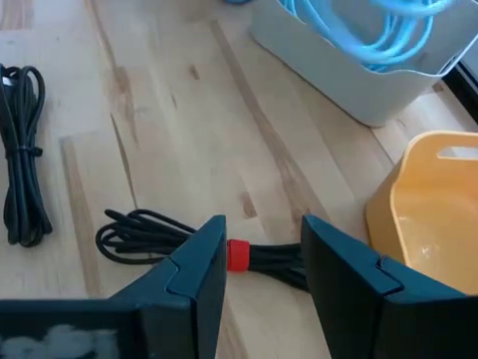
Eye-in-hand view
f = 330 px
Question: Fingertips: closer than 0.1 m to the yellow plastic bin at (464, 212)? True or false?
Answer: False.

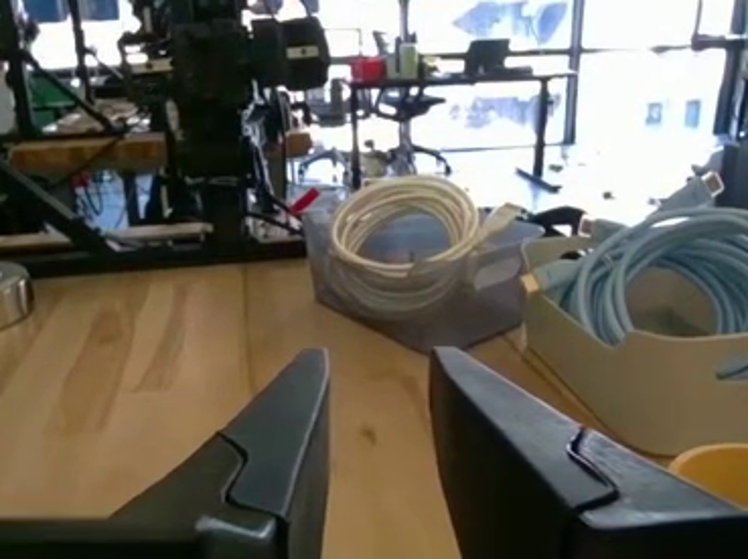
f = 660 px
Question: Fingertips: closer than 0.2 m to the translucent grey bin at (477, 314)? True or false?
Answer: False.

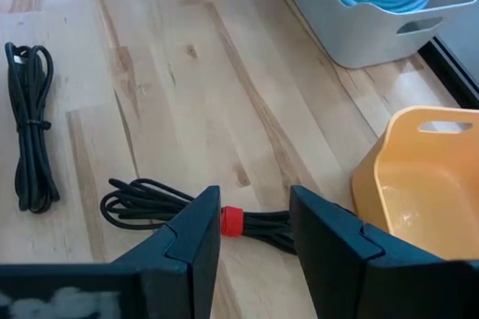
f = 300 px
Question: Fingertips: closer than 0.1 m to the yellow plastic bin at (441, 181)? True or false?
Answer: False.

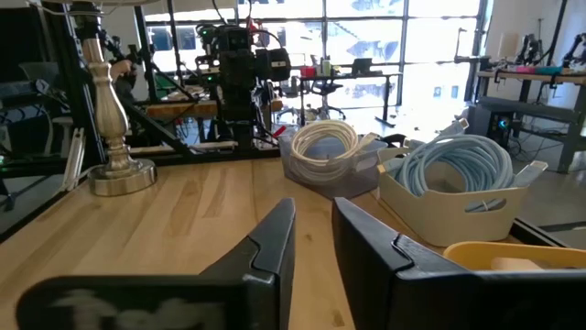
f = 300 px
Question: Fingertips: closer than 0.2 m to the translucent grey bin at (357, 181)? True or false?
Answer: False.

